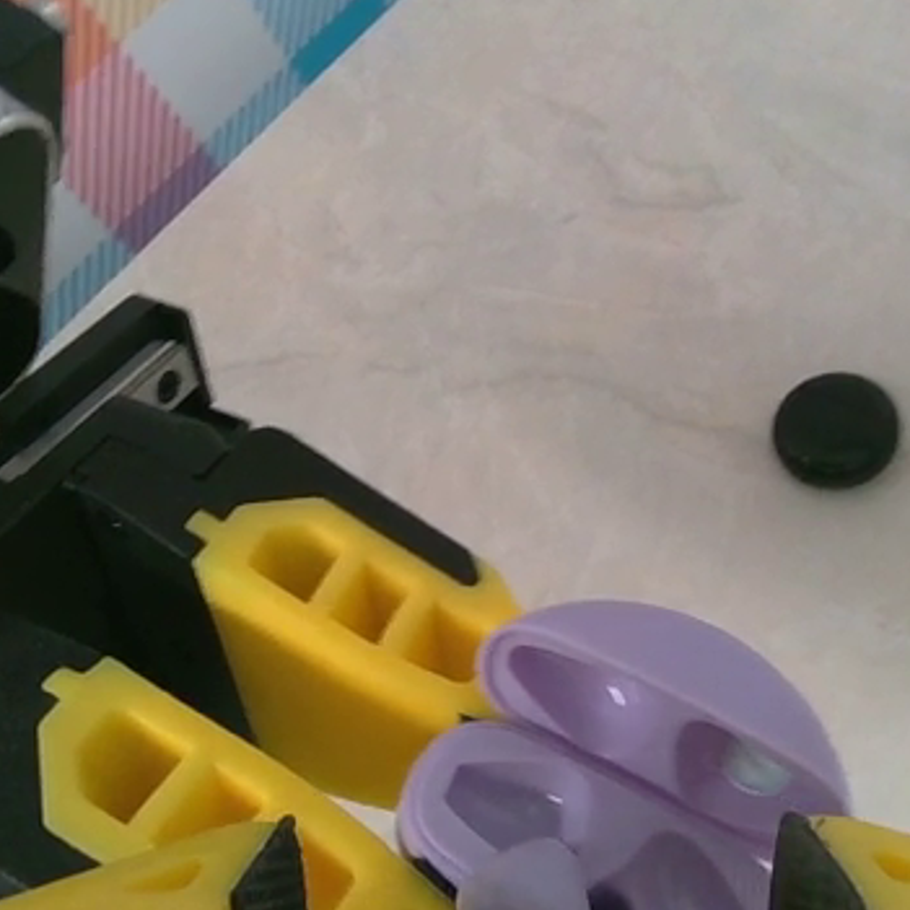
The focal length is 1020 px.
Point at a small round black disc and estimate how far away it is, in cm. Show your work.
Location: (836, 431)
Edges: (771, 430), (900, 430)
Size in the image = 900 - 771 = 129 px
Actual size ≈ 4.8 cm
Distance = focal length · actual size / size in the image = 1020 · 4.8 / 129 = 38.0 cm
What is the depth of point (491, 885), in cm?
10.7
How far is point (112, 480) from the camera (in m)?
0.141
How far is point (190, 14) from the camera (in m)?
0.657
